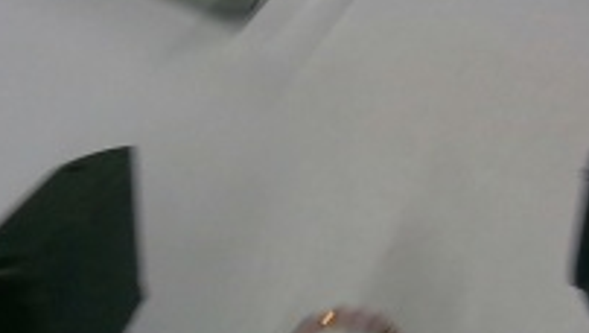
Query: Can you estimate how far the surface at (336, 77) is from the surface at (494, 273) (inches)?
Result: 3.0 in
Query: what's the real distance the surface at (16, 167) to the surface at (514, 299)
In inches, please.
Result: 5.3 in
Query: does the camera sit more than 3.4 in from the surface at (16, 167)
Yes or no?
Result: Yes
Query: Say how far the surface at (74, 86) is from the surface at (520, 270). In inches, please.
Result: 5.3 in
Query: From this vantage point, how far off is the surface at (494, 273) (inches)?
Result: 6.4 in
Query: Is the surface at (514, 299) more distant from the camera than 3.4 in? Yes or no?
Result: Yes
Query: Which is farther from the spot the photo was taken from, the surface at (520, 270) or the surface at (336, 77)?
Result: The surface at (336, 77)
